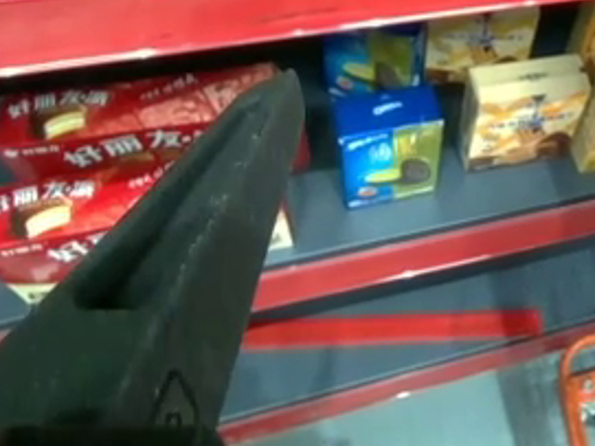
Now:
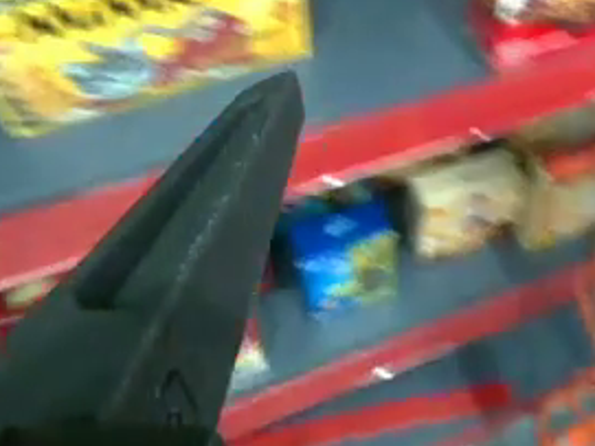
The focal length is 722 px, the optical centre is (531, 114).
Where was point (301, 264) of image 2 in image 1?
[343, 143]
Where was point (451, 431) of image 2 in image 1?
[474, 350]
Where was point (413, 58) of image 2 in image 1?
out of view
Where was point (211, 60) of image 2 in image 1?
out of view
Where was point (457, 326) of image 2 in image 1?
[496, 236]
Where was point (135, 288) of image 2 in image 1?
on the gripper
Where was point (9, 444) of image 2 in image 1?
on the gripper
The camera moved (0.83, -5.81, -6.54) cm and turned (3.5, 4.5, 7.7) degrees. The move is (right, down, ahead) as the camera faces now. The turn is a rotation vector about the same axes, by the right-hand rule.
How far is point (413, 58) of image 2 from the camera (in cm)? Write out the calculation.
Same point in image 1: out of view, so can't triangulate
Depth by eye ≈ 50.3 cm
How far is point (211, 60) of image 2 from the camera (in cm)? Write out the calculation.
Same point in image 1: out of view, so can't triangulate
Depth by eye ≈ 44.4 cm
